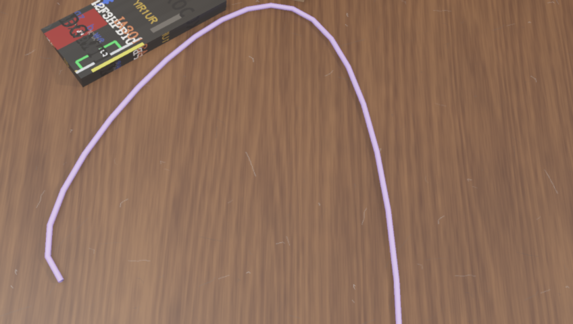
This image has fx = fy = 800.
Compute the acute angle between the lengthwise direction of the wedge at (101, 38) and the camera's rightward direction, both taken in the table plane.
37°
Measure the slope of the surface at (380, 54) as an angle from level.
0°
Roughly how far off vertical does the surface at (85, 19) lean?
78°
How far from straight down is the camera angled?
26°
